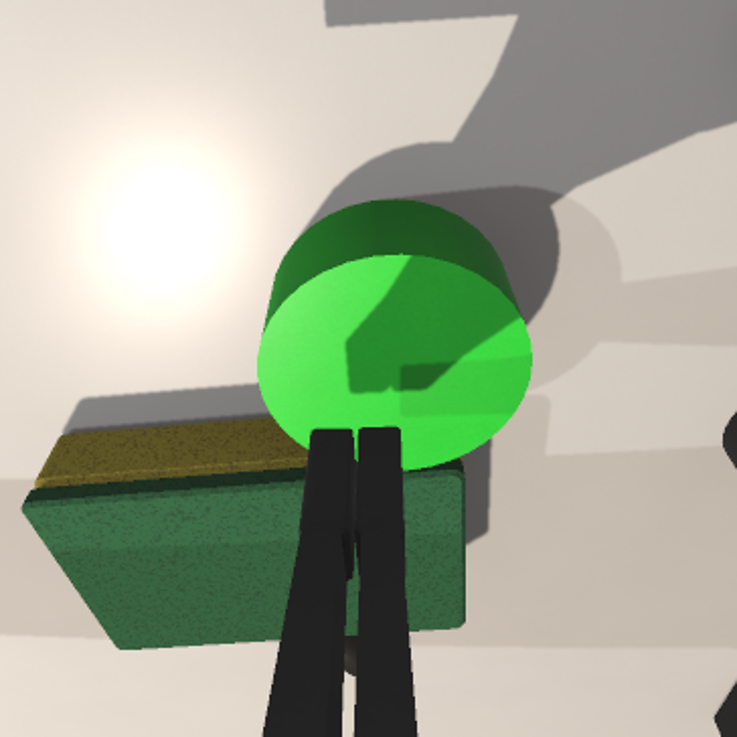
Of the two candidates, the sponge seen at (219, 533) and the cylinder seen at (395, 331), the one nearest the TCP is the cylinder.
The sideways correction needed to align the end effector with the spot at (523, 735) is 7 cm right.
